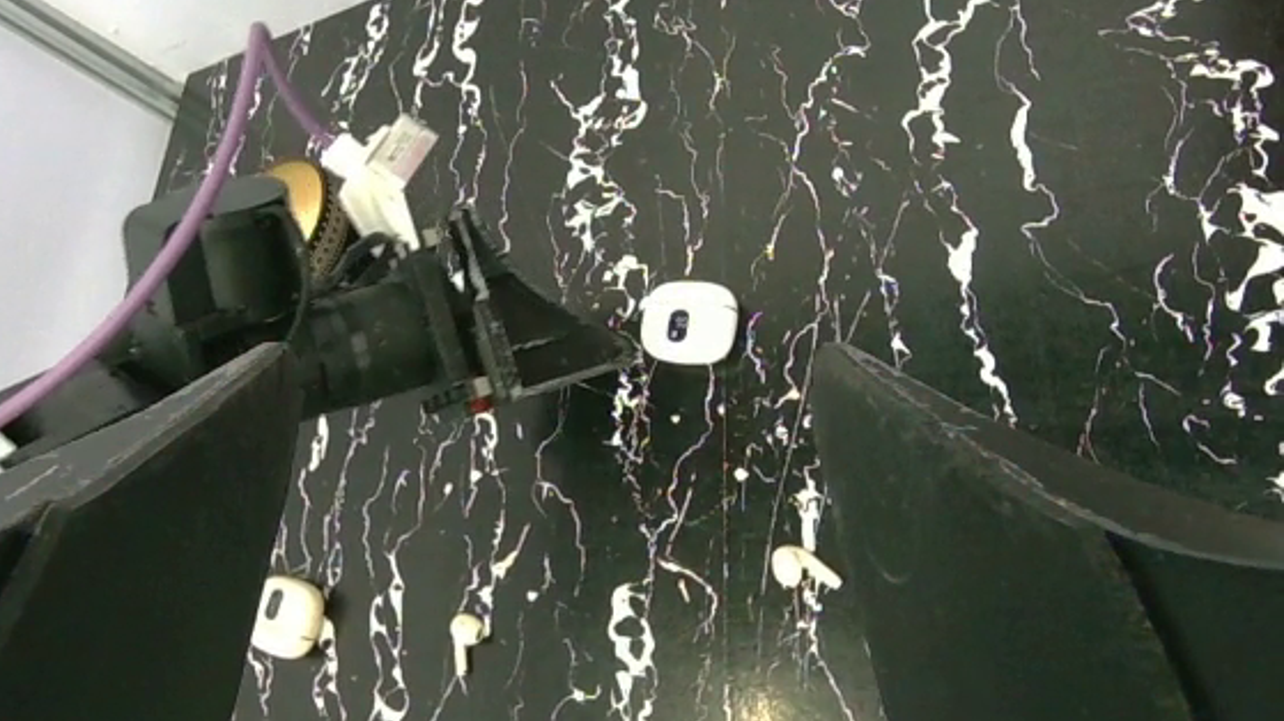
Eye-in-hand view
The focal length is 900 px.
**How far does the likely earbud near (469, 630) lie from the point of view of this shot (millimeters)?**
500 millimeters.

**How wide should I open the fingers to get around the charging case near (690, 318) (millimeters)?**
53 millimeters.

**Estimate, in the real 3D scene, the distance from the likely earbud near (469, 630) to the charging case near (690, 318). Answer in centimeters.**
21.3 centimeters.

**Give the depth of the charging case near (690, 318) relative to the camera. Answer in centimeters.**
48.7 centimeters.

